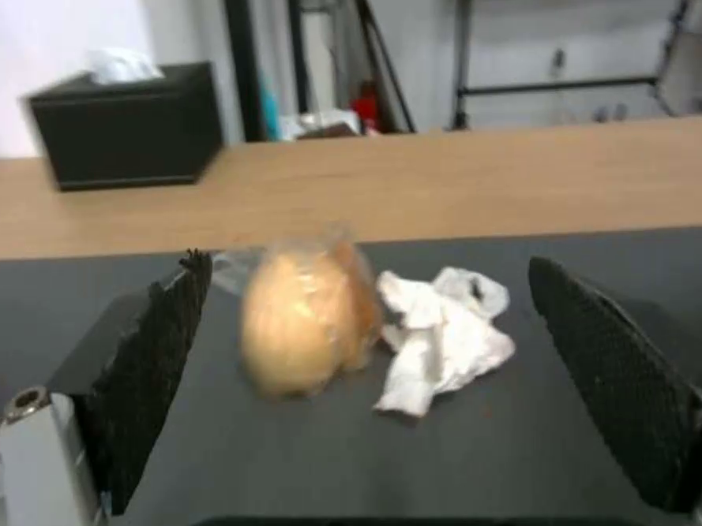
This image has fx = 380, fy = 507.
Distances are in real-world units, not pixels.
est. distance the spot at (38,268) to the spot at (679,375) = 0.480 meters
closest between the spot at (660,283) and the spot at (679,375) = the spot at (679,375)
the spot at (527,487) → the spot at (260,359) length = 0.155 meters
3D distance between the spot at (660,283) and the spot at (434,240) = 0.178 meters
distance from camera to the spot at (527,487) = 0.195 meters
depth to the spot at (260,359) = 0.232 meters
the spot at (434,240) observed depth = 0.361 meters
the spot at (38,268) camera distance = 0.371 meters
